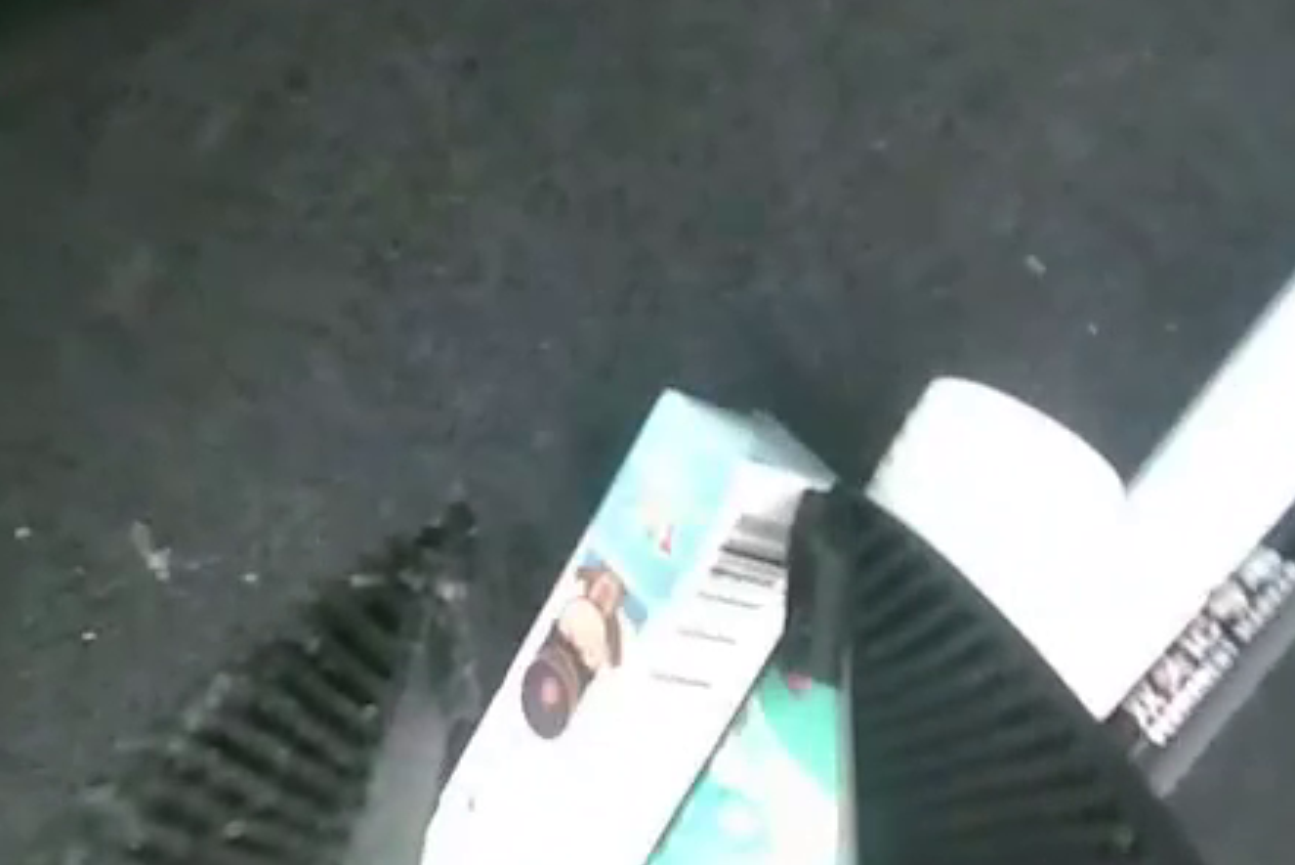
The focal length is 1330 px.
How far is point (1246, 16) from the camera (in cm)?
11.4
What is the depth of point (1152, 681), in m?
0.14
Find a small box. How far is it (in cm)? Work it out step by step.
Pixel: (654, 634)
Edge pixels: (522, 644), (711, 749)
Apparent span = sqrt((711 - 522)**2 + (749 - 644)**2) = 216 px
Physical span ~ 2.2 cm
Depth = focal length * physical span / apparent span = 1330 * 2.2 / 216 = 13.5 cm
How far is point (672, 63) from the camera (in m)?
0.12
